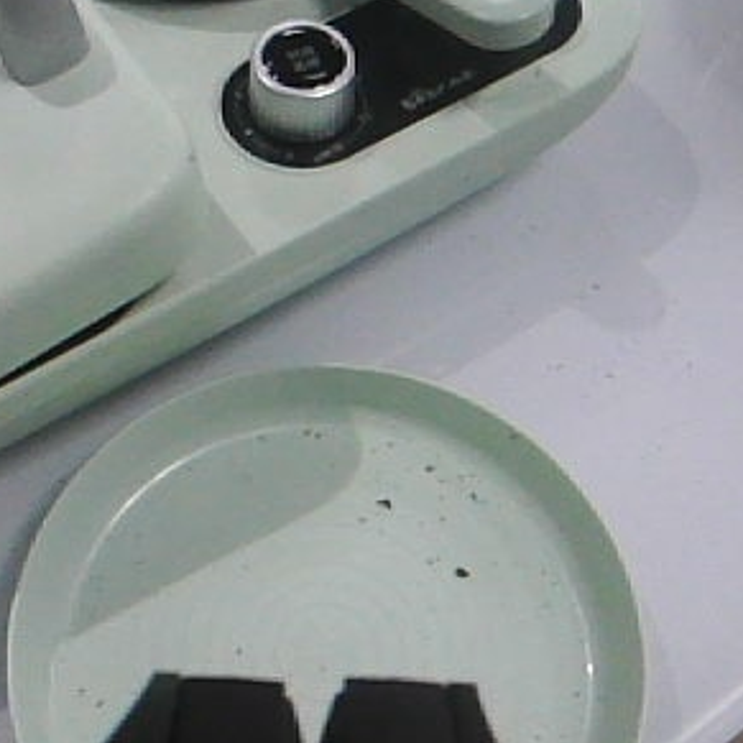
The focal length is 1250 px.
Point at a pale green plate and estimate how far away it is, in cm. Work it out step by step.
Pixel: (317, 527)
Opposite edges: (25, 563), (639, 634)
Size in the image = √((639 - 25)² + (634 - 563)²) = 618 px
Real size ≈ 18.3 cm
Depth = focal length × real size / size in the image = 1250 × 18.3 / 618 = 37.0 cm
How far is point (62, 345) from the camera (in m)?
0.36
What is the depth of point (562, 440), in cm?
42.0
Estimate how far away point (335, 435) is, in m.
0.41
